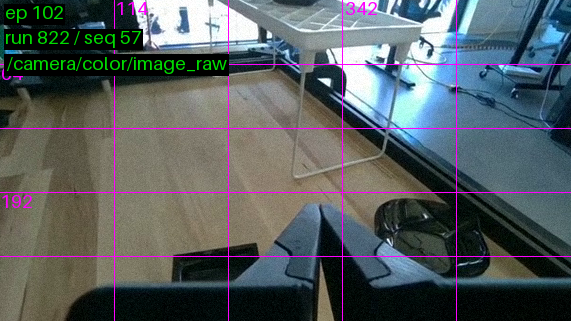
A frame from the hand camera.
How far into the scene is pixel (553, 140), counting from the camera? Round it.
The camera is 2.3 m from pixel (553, 140).
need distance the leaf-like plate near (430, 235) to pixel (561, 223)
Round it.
1.8 m or so.
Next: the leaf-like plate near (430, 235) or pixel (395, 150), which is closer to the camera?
Going with the leaf-like plate near (430, 235).
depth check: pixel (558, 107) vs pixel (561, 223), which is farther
Probably pixel (558, 107).
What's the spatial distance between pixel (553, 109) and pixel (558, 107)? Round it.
Approximately 0.1 m.
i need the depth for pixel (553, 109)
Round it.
2.5 m, roughly.
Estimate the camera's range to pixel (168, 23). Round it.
It's roughly 3.1 m from the lens.
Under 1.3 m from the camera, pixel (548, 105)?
No
